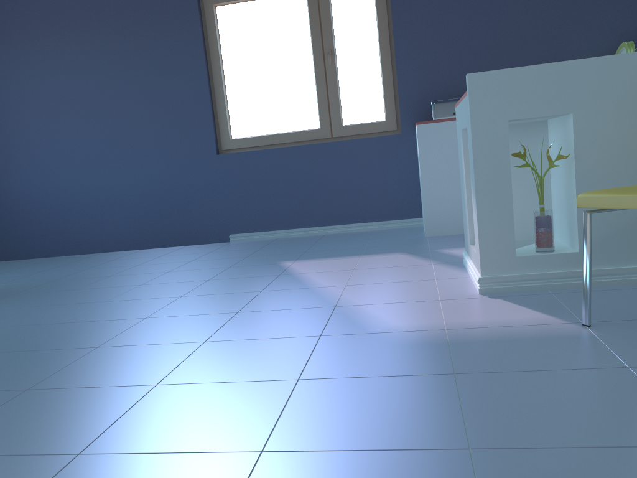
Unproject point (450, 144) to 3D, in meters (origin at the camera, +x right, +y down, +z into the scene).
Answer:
(0.84, -0.61, 3.54)

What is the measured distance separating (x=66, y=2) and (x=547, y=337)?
453 centimetres

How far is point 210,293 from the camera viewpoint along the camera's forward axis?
2.58 metres

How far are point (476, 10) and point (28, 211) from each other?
3.99 metres

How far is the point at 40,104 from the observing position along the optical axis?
4614 mm

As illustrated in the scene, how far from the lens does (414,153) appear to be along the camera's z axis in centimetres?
417

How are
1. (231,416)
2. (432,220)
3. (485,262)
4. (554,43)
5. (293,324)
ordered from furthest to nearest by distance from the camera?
(554,43) → (432,220) → (485,262) → (293,324) → (231,416)

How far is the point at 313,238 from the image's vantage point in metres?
4.21

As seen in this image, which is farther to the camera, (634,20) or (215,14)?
(215,14)

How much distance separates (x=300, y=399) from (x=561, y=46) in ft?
11.8

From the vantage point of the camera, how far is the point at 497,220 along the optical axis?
2017 mm

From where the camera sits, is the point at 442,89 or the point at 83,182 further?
the point at 83,182

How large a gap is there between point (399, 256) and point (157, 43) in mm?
2744

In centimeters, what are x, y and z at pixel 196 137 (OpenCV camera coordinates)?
(-98, -81, 443)

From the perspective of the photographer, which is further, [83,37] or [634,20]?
[83,37]

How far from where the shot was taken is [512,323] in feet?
5.46

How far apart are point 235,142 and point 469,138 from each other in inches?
107

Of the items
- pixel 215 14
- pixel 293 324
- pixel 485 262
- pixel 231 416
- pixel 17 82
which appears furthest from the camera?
pixel 17 82

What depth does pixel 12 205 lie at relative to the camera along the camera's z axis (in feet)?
15.7

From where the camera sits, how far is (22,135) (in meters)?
4.68

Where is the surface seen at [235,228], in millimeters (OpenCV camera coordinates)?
(-676, -84, 4492)

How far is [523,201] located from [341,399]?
145 centimetres

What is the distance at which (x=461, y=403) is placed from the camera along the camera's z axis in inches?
46.5
